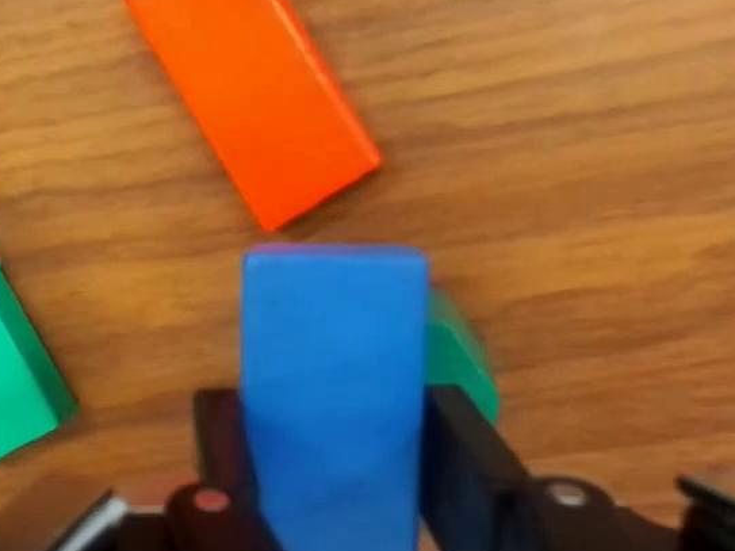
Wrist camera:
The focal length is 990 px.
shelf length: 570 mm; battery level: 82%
Input: Tell me the distance from the camera to the green block at (459, 363). A rough figure will do.
Output: 0.19 m
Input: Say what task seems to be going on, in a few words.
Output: Picking up or placing coloured blocks
Input: What's the range from the camera to the point at (60, 260)? A rough figure will do.
Output: 0.24 m
Input: The point at (287, 61) is how far from the camera? A rough figure will do.
Output: 0.21 m
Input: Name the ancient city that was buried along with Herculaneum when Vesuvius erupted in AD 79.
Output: Pompeii
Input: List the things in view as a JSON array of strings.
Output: ["blue block", "orange block", "green block", "green block", "black gripper", "wood-grain surface"]
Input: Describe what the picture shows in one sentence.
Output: A dark gripper holds a blue block above a wood-grain surface with an orange block and green blocks on it.
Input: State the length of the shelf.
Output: 570 mm
